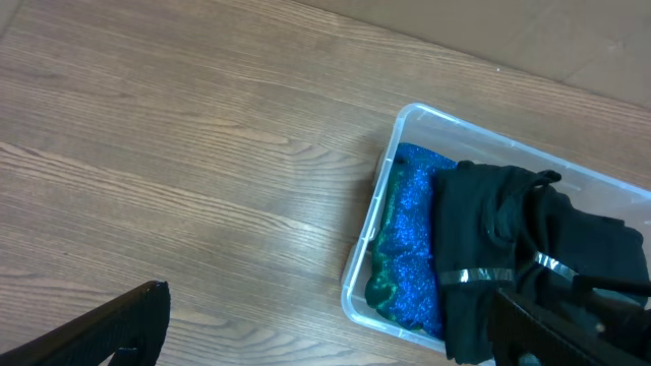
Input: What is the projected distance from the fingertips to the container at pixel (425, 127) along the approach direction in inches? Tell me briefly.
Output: 14.4 inches from the fingertips.
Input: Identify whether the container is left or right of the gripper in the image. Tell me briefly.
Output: Going by the photo, right.
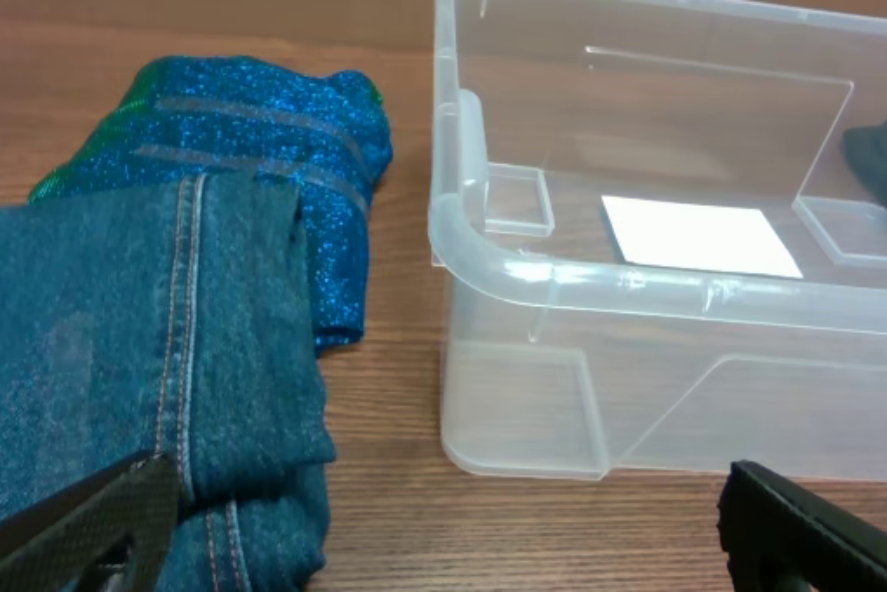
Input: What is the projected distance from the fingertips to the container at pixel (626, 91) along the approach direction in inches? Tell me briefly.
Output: 12.9 inches from the fingertips.
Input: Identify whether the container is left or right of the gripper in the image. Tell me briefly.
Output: Going by the photo, right.
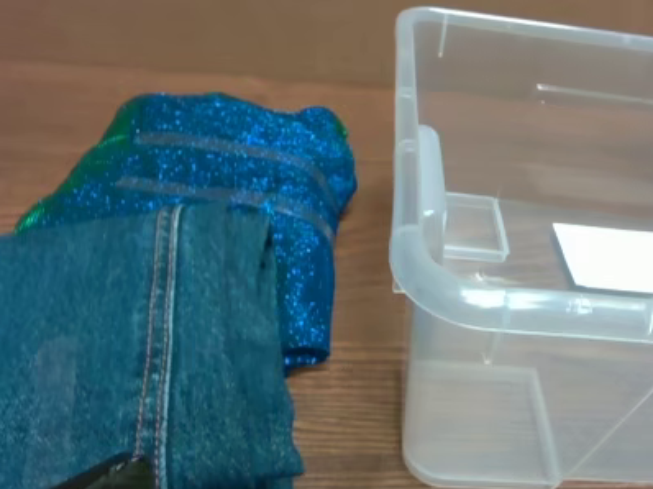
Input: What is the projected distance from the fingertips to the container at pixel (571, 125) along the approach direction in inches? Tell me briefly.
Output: 12.9 inches from the fingertips.
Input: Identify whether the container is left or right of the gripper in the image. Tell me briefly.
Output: Going by the photo, right.
